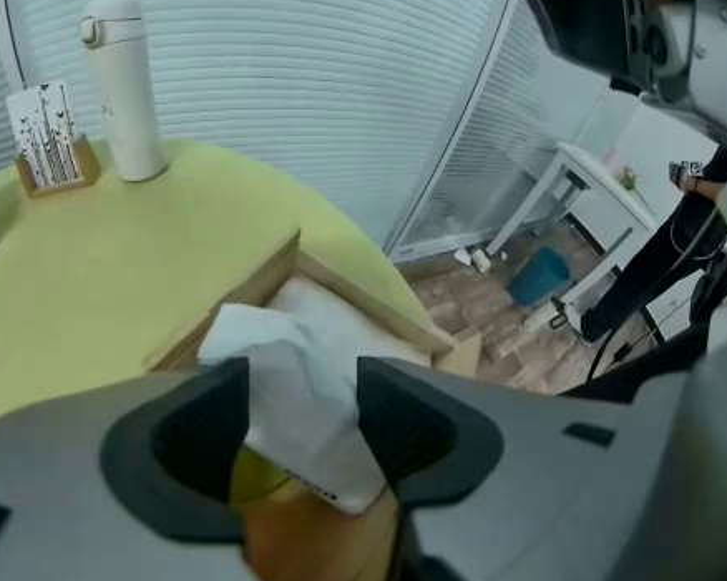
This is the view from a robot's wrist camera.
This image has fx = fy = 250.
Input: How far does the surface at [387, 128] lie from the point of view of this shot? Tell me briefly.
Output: Roughly 554 mm.
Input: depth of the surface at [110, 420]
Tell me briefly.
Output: Around 38 mm.
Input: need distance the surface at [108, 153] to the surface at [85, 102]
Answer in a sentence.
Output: That's roughly 173 mm.
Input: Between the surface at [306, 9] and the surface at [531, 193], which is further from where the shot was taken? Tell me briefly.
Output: The surface at [531, 193], by depth.
